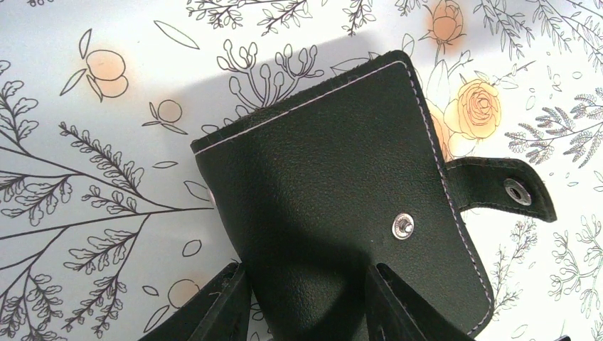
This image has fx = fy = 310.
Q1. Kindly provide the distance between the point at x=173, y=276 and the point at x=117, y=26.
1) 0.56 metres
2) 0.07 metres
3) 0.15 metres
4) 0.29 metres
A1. 2

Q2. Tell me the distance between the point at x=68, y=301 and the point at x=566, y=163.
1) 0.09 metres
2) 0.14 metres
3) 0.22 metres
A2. 3

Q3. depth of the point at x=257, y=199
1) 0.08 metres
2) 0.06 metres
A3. 1

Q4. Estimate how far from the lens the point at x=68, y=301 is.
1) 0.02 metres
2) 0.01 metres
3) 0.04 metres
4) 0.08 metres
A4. 4

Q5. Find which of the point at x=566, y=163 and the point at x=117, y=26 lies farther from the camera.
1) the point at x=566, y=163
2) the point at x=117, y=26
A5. 1

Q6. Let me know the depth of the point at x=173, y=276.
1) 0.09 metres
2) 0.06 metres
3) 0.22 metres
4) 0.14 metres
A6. 1

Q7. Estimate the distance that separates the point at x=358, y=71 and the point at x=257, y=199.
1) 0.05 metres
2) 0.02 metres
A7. 1

